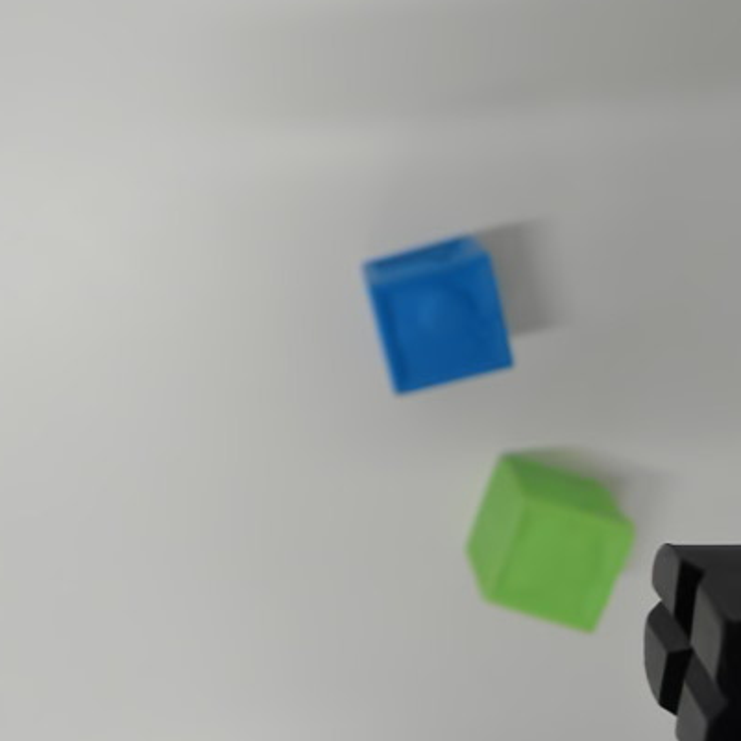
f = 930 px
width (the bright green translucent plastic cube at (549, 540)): 6.9 cm
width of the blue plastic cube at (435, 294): 5.5 cm
